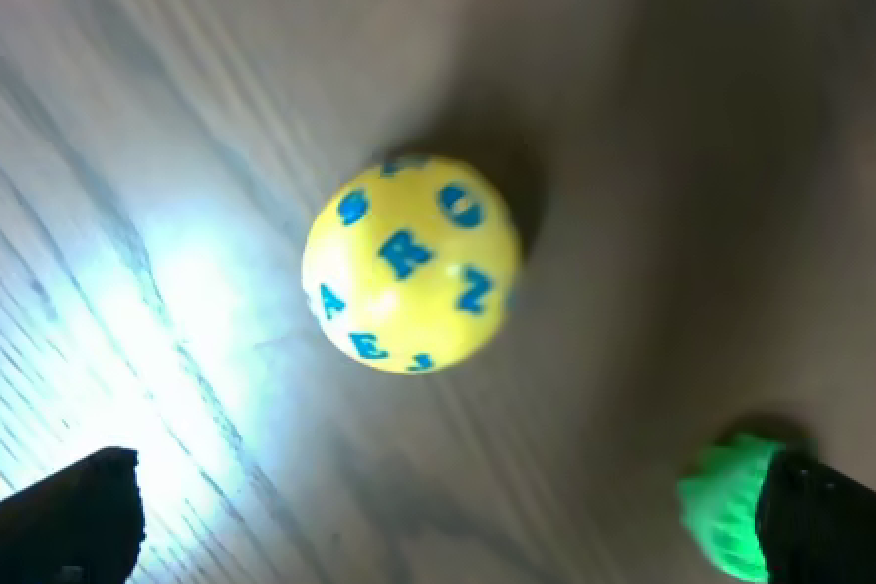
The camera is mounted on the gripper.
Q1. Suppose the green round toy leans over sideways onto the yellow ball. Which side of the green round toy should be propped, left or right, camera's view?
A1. Left.

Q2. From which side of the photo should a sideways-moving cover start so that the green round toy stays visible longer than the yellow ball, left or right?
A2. Left.

